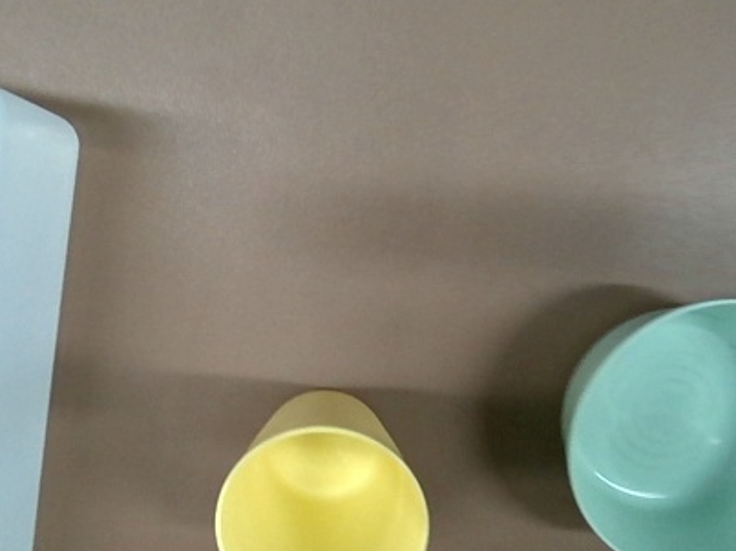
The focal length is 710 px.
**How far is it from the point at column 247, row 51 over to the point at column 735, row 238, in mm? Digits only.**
229

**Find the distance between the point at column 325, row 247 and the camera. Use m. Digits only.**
0.317

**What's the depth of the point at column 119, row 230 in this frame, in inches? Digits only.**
12.3

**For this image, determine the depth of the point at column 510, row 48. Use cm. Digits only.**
31.0

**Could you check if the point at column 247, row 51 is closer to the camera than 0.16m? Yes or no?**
No.

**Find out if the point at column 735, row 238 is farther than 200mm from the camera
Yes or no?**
Yes.

